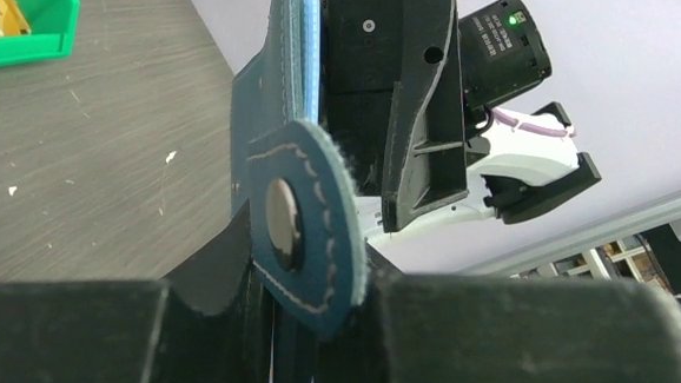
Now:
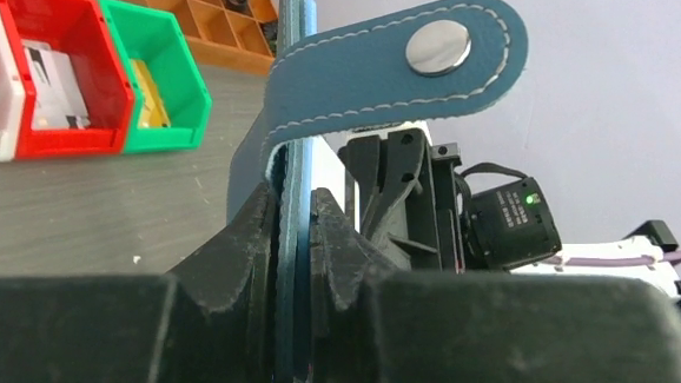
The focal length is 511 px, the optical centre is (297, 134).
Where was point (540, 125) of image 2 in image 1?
hidden
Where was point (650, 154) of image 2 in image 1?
hidden
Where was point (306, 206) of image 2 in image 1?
moved
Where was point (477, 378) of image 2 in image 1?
on the gripper
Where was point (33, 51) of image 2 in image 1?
out of view
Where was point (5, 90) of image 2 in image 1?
out of view
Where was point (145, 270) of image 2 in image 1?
[25, 201]
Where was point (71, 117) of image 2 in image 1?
out of view
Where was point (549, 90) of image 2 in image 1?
out of view
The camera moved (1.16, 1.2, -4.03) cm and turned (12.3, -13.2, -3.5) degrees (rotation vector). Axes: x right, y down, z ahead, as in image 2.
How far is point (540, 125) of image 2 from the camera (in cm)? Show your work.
Match in image 1: hidden, so can't triangulate
Depth by eye ≈ 81.6 cm
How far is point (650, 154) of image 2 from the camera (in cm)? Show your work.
Match in image 1: hidden, so can't triangulate
Depth by eye ≈ 73.8 cm
